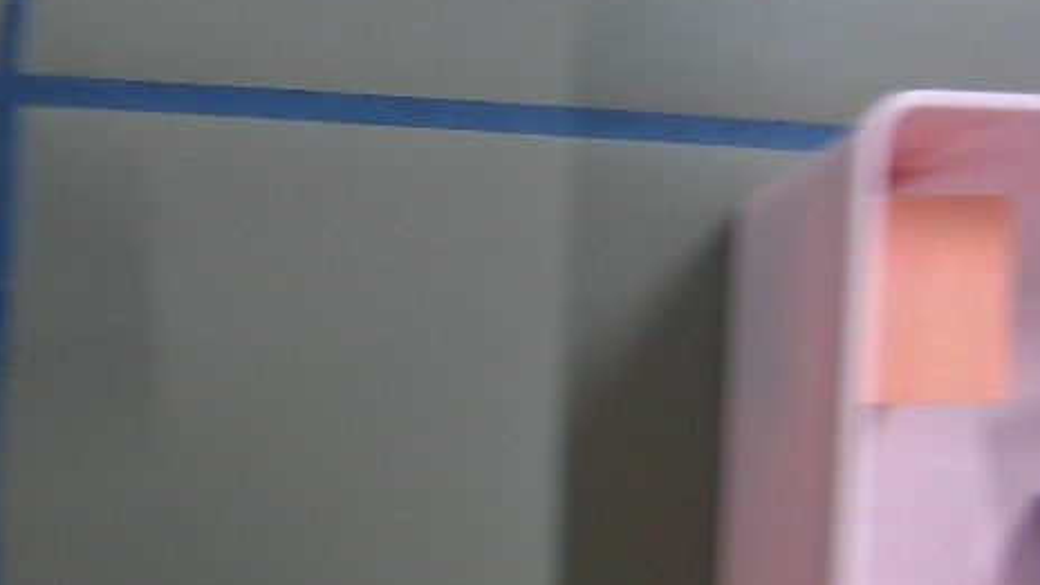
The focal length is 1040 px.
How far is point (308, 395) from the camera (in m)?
0.34
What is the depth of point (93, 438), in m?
0.33
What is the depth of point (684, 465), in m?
0.36
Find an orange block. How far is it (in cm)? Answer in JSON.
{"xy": [949, 247], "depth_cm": 30.7}
